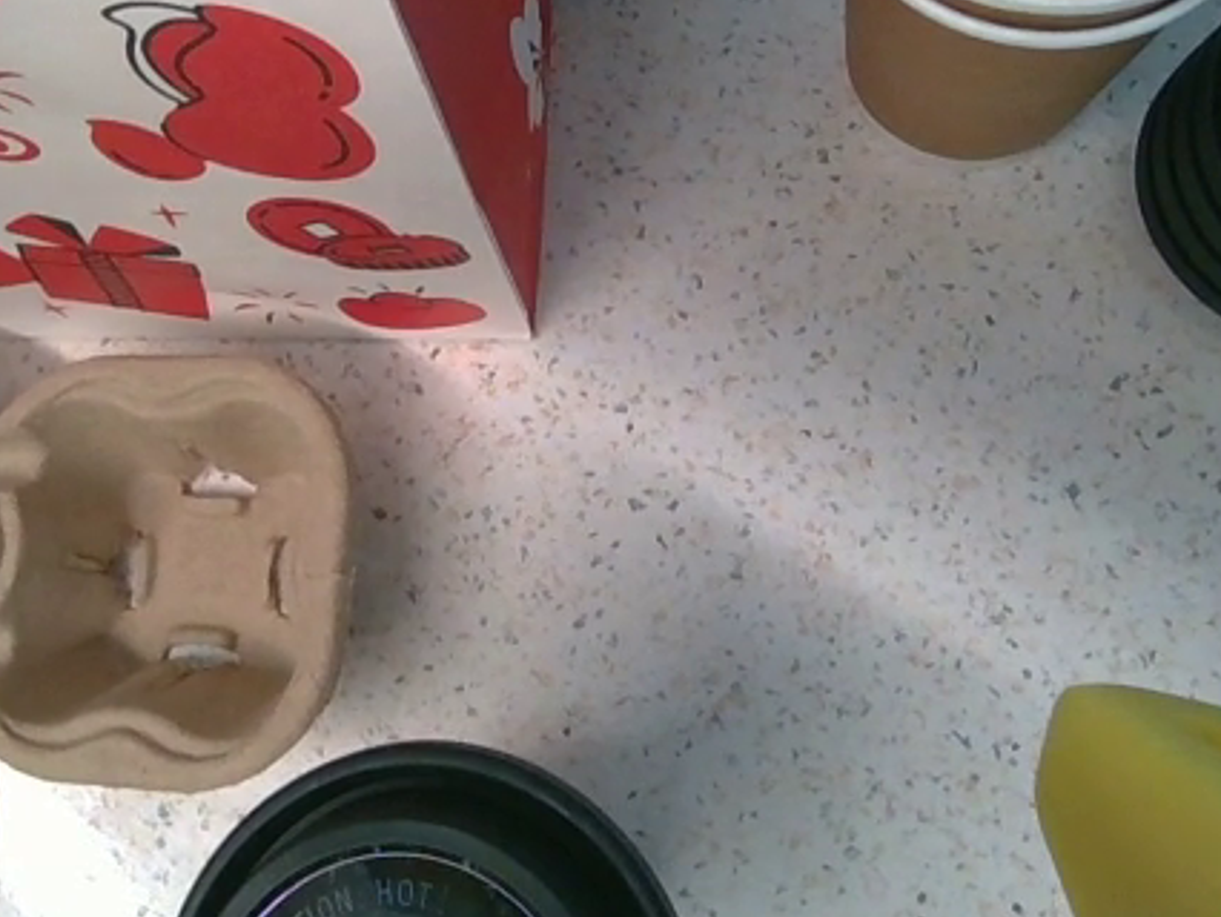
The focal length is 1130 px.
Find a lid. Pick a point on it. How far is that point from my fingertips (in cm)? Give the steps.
Where the fingertips would meet: at (511, 743), depth ≈ 9.3 cm
Lid: at (417, 872), depth ≈ 17.0 cm
Forward = object depth - fingertip depth = 17.0 - 9.3 = 7.7 cm
Right of the fingertips ≈ -1.3 cm
Down from the fingertips ≈ 4.8 cm
Distance = sqrt(forward^2 + right^2 + down^2) = sqrt(7.7^2 + (-1.3)^2 + 4.8^2) = 9.2 cm
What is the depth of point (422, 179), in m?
0.232
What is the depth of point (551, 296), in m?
0.324
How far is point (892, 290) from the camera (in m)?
0.307
